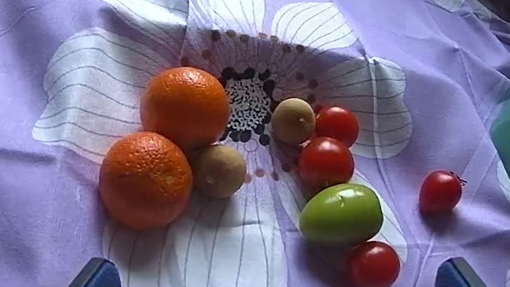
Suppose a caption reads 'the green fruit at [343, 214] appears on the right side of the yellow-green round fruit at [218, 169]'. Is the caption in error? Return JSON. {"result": "no"}
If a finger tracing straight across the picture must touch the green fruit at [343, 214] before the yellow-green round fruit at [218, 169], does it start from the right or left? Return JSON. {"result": "right"}
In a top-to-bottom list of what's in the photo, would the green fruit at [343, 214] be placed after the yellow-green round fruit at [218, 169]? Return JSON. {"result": "yes"}
